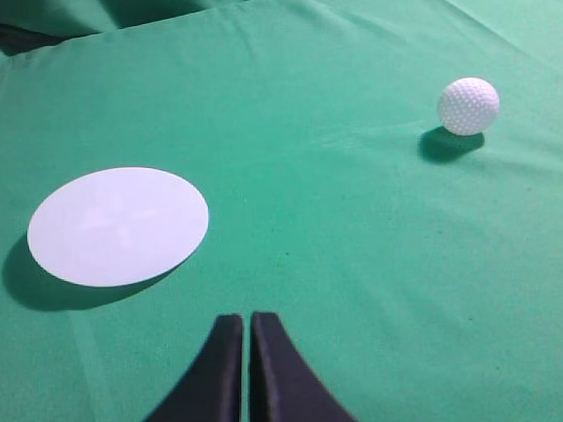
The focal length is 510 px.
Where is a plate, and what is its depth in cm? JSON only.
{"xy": [118, 226], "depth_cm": 34.6}
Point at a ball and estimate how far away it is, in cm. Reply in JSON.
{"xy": [469, 104], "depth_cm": 35.4}
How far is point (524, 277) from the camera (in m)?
0.274
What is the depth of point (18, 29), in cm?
65.4
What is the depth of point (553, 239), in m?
0.291
